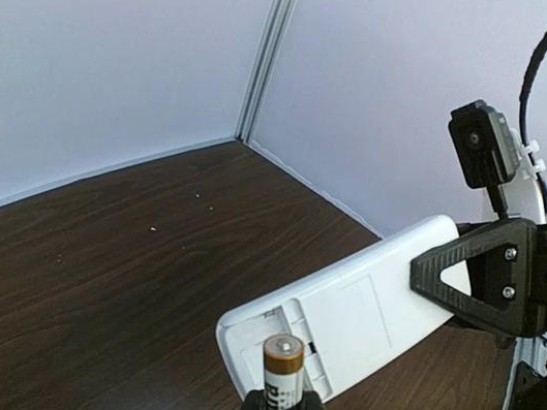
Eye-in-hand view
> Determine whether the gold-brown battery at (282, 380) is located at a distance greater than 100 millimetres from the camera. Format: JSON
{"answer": false}
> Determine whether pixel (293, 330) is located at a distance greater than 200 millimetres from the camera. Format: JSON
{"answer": false}
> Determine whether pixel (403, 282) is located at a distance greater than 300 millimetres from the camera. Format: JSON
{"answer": false}
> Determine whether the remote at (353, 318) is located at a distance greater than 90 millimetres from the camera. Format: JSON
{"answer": true}
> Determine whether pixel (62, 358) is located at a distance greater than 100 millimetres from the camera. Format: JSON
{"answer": true}
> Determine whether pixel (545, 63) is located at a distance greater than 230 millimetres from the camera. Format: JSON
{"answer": true}
